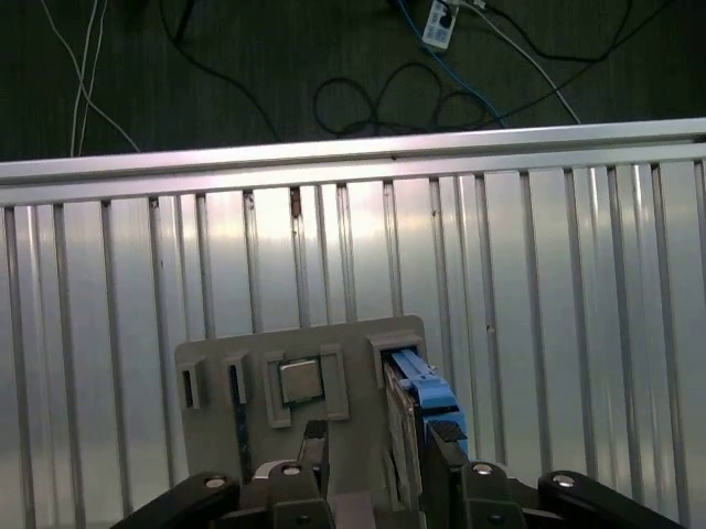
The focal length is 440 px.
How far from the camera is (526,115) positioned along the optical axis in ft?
4.053

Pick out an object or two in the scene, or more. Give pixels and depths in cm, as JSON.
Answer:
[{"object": "disk", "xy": [418, 397], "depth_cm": 21.7}]

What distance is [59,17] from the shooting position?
3.970 feet

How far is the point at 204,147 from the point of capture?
1204 millimetres

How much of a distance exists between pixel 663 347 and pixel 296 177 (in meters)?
0.355

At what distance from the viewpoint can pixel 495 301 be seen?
1.236 feet

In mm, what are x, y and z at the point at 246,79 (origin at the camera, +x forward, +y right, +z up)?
(1208, -291, 531)

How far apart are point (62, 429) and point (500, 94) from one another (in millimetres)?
1267

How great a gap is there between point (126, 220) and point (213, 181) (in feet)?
0.266

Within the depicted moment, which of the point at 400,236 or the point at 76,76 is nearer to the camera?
the point at 400,236

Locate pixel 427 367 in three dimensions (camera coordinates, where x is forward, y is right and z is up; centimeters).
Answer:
(26.2, 4.6, -5.8)

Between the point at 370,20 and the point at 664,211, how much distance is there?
42.56 inches

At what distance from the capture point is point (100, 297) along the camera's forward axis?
36.5cm

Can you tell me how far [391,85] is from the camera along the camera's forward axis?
1220mm

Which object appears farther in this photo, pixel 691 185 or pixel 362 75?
pixel 362 75

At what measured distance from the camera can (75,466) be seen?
1.194 feet

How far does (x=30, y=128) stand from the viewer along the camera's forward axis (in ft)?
3.940

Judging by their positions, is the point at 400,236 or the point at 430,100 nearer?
the point at 400,236
